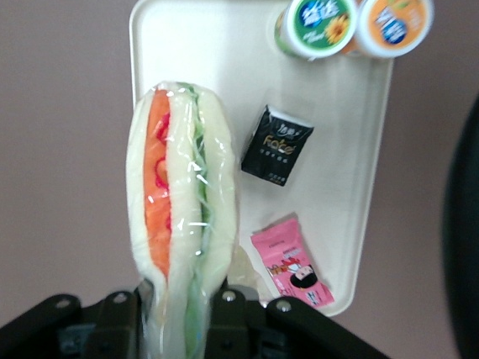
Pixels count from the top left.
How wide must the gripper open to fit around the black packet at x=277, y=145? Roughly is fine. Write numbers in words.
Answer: fifty-one millimetres
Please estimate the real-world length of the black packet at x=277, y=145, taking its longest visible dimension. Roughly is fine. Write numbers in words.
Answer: seventy-one millimetres
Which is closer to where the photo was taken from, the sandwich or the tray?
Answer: the sandwich
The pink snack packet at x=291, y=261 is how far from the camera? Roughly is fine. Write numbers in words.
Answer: three hundred sixty-five millimetres
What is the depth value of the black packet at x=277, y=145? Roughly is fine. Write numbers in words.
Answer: three hundred thirty-five millimetres
